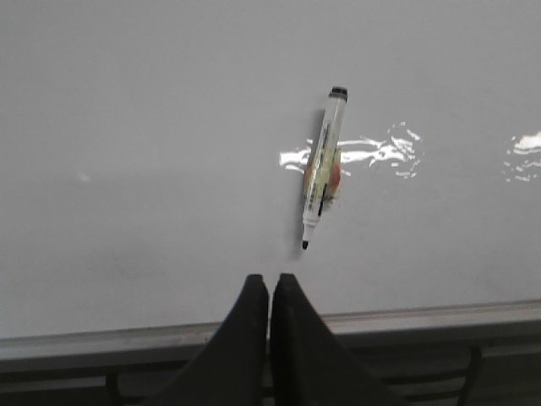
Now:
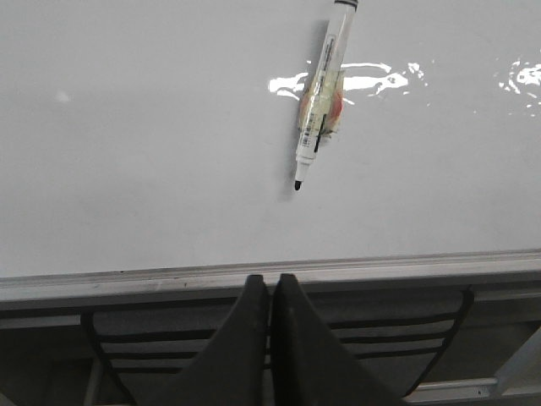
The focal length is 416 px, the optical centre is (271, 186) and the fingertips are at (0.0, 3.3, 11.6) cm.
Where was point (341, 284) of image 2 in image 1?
[348, 337]
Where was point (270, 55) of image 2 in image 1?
[278, 136]
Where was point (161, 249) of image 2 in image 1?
[184, 306]
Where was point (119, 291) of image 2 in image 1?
[147, 346]
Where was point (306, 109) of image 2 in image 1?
[309, 180]
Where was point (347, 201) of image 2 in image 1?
[349, 259]
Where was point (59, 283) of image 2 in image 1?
[92, 340]
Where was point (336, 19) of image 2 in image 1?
[331, 108]
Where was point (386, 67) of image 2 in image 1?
[377, 143]
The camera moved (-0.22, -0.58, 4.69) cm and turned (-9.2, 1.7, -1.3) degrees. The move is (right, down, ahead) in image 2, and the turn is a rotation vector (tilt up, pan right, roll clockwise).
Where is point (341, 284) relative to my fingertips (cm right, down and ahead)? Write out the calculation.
In image 1: (348, 337)
Lens distortion: small, but the parallax is too slight for a reliable depth
Depth: about 33.7 cm
Right of the camera = (x - centre x) * depth / focal length = (341 - 271) * 33.7 / 416 = 5.7 cm
Down from the camera = (y - centre y) * depth / focal length = (284 - 186) * 33.7 / 416 = 7.9 cm
From the fingertips = (right, down, depth) - fingertips = (5.7, 7.9, 33.7) - (0.0, 3.3, 11.6) = (5.7, 4.6, 22.1) cm
If I closed now, would that point be between the fingertips? no
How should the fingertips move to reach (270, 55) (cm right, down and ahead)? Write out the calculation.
In image 1: (278, 136)
Lens distortion: small
Corrected for the turn = (278, 136) rotated by (9.2, -1.7, 1.3) degrees = (268, 66)
Shift in y = 66 - 55 = 11 px
Pixels from centre = 66 - 186 = -120 px
Depth = (focal length * move down - pixels from centre * move ahead) / shift = (416 * (-0.58) - (-120) * 4.69) / 11 = (-241.28 - (-562.8)) / 11 = 321.52 / 11 = 29.2 cm
Right of the camera = (x - centre x) * depth / focal length = (270 - 271) * 29.2 / 416 = -0.1 cm
Down from the camera = (y - centre y) * depth / focal length = (55 - 186) * 29.2 / 416 = -9.2 cm
From the fingertips = (right, down, depth) - fingertips = (-0.1, -9.2, 29.2) - (0.0, 3.3, 11.6) = (-0.1, -12.5, 17.6) cm
If I closed now, would that point be between the fingertips? no
